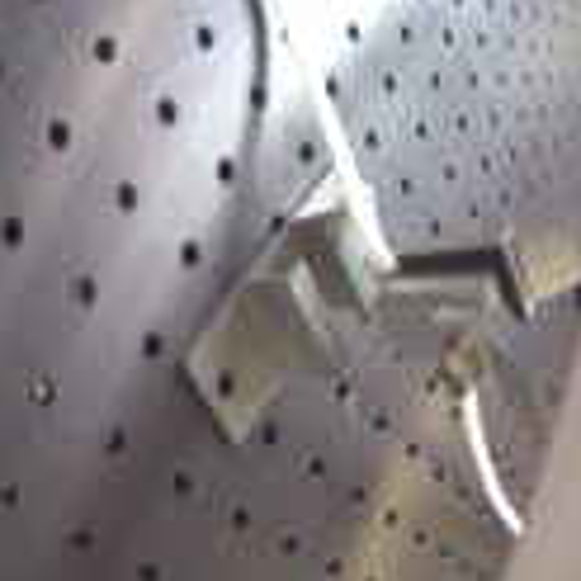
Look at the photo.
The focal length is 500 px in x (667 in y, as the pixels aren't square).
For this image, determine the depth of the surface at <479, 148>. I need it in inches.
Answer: roughly 9.7 in
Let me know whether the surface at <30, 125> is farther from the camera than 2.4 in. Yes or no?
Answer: yes
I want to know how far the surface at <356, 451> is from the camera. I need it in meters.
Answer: roughly 0.193 m
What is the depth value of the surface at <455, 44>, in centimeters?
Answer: roughly 23.7 cm
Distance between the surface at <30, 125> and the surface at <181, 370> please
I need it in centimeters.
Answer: roughly 7.1 cm
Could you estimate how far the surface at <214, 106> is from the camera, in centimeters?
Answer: roughly 15.7 cm
